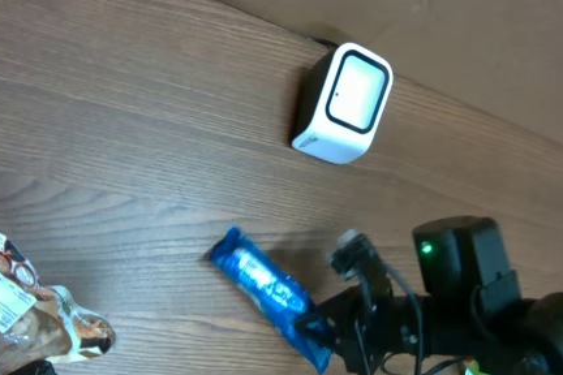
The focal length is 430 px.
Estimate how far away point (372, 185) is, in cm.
60.5
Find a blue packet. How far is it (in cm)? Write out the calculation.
Position in the image: (278, 293)
Edges: (264, 312), (296, 281)
Size in the image = √((296 − 264)² + (312 − 281)²) = 45 px
True size ≈ 5.0 cm
Distance = focal length × true size / size in the image = 430 × 5.0 / 45 = 47.8 cm
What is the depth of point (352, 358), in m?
0.415
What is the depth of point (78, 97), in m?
0.427
